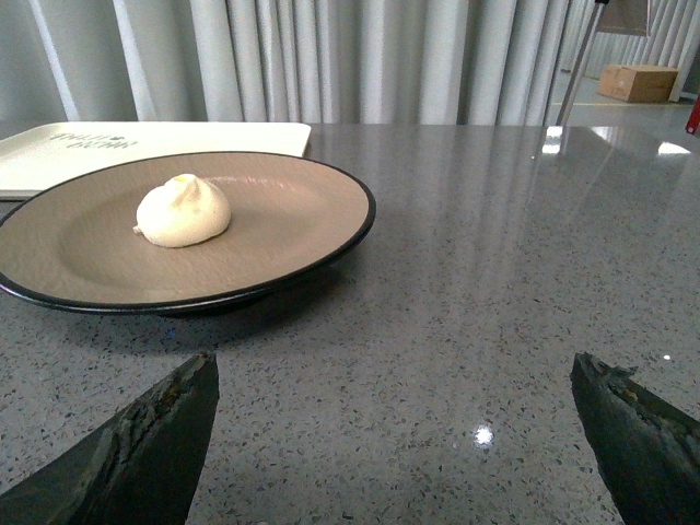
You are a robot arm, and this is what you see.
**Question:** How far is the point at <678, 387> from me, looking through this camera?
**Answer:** 0.206 m.

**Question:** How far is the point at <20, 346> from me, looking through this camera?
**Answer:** 0.227 m.

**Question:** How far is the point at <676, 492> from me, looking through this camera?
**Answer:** 0.072 m.

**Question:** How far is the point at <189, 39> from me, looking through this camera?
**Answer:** 0.653 m.

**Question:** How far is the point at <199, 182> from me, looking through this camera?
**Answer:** 0.282 m.

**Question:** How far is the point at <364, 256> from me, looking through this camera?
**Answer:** 0.314 m.

